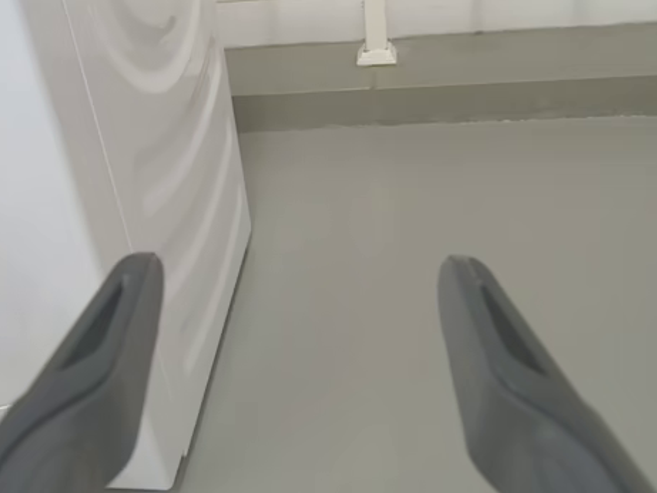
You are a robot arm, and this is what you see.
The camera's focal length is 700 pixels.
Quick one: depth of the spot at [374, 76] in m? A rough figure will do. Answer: 1.18 metres
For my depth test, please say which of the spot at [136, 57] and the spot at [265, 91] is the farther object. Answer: the spot at [265, 91]
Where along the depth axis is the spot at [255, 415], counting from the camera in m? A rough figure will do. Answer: 0.70 metres
